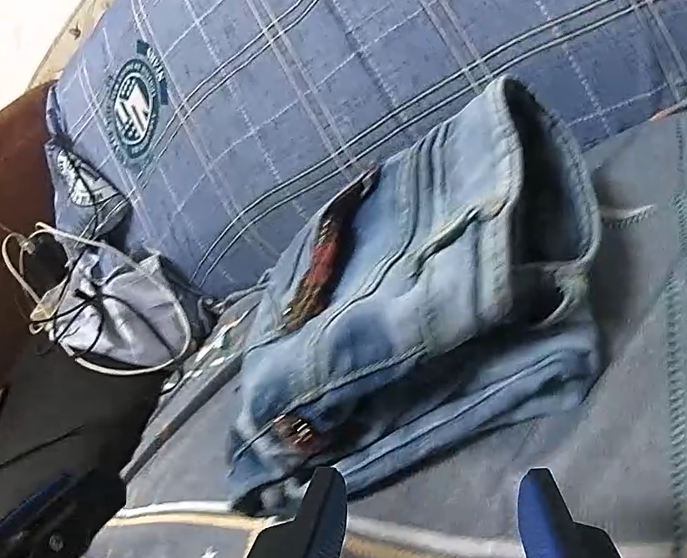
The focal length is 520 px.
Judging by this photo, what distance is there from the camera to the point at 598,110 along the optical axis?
380 millimetres

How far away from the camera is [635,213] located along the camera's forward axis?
0.816 feet

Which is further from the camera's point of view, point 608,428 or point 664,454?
point 608,428

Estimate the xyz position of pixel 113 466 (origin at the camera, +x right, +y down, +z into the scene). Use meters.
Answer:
(-0.262, 0.196, 0.505)

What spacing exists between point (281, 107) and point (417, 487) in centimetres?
41.2

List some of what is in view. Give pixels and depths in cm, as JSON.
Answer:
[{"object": "jeans", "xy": [421, 295], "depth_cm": 19.5}]

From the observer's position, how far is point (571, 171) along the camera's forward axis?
238mm

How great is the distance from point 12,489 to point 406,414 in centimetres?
48.0

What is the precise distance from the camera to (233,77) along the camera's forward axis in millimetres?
525

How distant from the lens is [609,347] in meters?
0.197

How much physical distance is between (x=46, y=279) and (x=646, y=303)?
2.551 ft

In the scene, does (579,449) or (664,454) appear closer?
(664,454)

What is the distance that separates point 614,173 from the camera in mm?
294

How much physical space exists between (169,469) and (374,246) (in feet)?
0.934

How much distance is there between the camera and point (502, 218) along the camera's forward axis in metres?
0.184

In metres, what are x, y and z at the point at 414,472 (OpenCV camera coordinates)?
(0.032, 0.090, 0.226)

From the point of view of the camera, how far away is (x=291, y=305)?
0.935ft

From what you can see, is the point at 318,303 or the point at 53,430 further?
the point at 53,430
